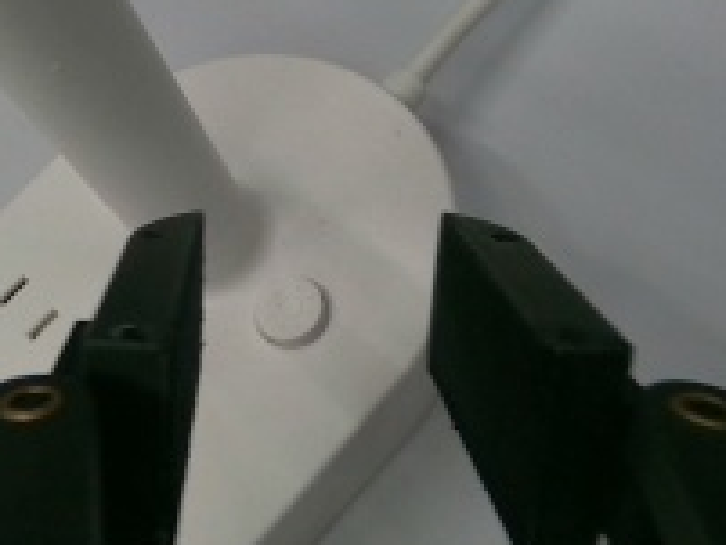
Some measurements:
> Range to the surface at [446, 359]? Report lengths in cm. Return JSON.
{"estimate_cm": 10.3}
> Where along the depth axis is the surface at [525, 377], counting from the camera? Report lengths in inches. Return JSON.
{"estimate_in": 3.2}
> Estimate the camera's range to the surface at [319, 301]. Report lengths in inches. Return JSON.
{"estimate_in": 5.9}
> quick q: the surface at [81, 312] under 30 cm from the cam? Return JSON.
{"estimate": true}
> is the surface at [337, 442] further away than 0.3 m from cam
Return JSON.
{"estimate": false}
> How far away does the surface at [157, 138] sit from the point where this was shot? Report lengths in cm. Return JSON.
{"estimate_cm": 11.9}
